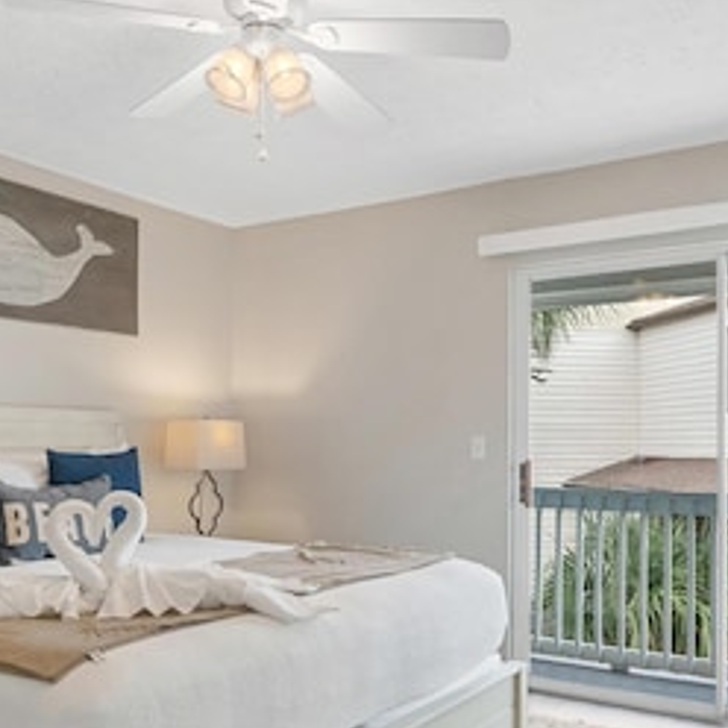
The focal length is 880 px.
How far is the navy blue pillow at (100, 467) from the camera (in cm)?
362.9
